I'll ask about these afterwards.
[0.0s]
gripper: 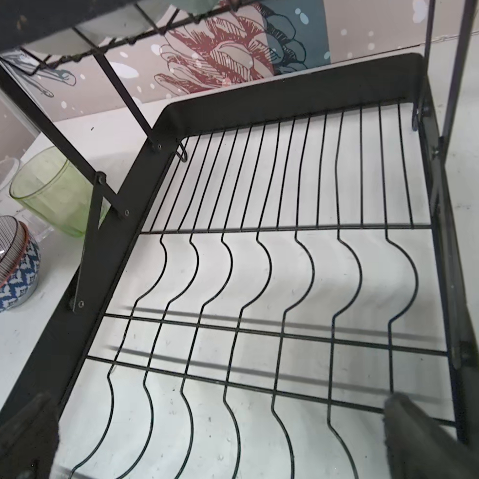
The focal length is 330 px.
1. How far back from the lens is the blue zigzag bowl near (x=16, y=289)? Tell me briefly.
Around 362 millimeters.
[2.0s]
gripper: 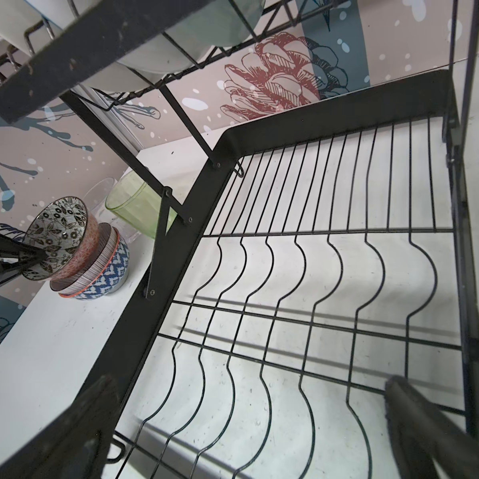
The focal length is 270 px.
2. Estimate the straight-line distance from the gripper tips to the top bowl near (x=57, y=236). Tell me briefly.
Something like 412 millimeters.
